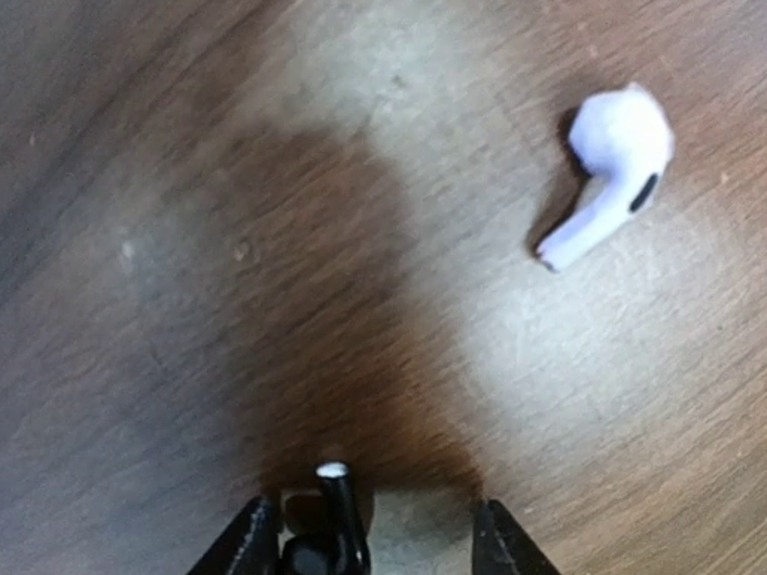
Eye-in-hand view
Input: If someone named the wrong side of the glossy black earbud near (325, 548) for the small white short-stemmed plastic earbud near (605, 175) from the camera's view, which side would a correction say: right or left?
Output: right
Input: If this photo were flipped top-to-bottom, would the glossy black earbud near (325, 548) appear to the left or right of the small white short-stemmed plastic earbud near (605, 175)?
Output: left
